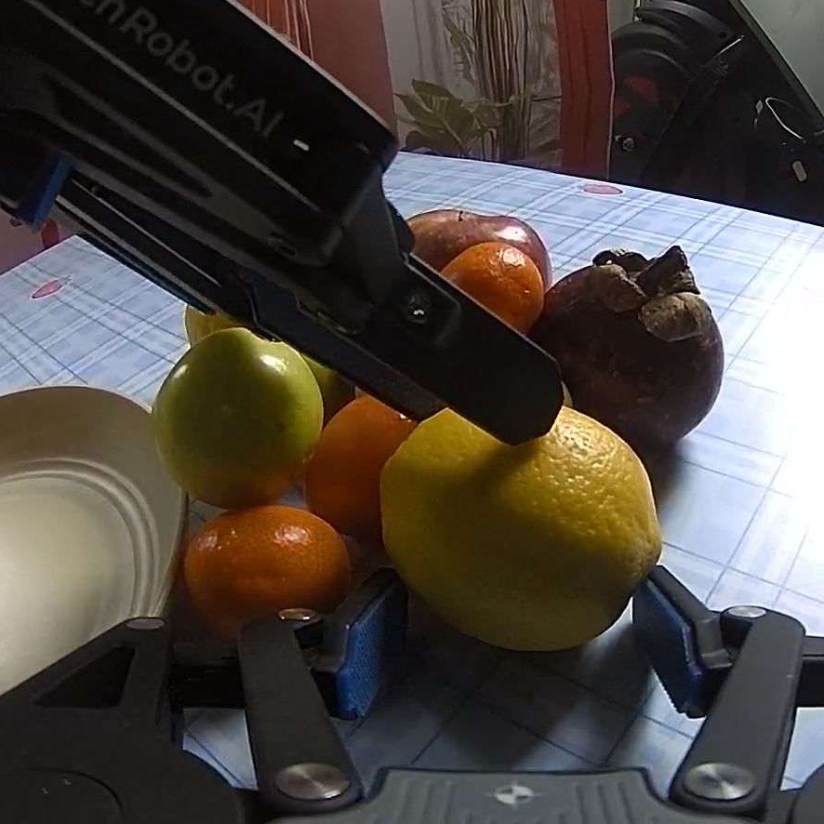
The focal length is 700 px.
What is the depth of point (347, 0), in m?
0.82
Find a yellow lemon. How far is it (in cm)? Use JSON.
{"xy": [526, 546], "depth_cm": 11.6}
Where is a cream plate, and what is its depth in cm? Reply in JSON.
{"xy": [25, 525], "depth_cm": 19.5}
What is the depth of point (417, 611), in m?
0.17
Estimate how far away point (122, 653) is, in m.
0.08
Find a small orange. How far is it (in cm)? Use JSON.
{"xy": [252, 563], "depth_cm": 14.9}
